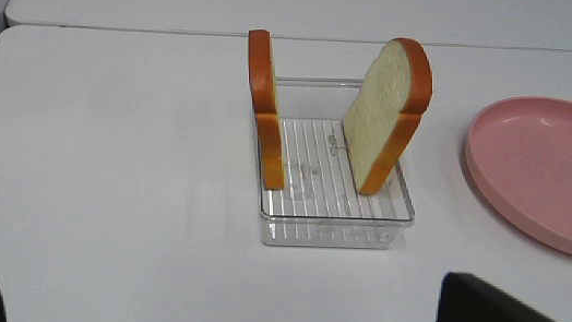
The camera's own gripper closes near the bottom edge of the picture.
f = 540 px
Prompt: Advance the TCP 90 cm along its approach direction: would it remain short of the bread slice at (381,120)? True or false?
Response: False

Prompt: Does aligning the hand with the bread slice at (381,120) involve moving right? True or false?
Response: True

